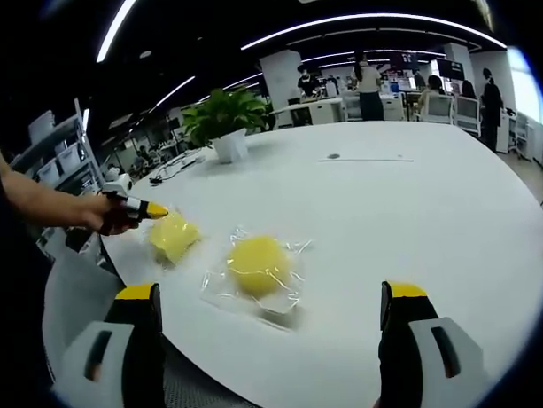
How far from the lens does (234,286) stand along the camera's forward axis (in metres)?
0.250

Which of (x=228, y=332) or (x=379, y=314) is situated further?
(x=228, y=332)

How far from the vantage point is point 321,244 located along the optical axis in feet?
0.897

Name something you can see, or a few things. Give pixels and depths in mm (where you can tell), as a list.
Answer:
- potted plant (223, 122): 684 mm
- white table (446, 215)
- yellow block (174, 235): 340 mm

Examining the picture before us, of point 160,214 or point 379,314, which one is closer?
point 379,314

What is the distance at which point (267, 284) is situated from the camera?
0.708 ft

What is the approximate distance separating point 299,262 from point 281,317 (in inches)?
3.50

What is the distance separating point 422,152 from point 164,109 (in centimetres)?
664.4

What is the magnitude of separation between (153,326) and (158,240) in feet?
1.086

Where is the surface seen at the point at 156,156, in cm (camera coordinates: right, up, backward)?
(-359.7, 148.3, -490.1)

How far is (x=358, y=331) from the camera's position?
0.484ft

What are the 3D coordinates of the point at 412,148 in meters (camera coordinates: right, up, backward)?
(0.457, 0.179, -0.459)

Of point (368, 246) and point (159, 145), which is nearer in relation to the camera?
point (368, 246)

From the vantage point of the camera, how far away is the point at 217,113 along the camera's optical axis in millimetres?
644

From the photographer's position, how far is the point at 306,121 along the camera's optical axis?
3464 mm

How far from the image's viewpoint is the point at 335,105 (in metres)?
2.674

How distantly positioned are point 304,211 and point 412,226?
20.5cm

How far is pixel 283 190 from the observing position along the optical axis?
1.494 feet
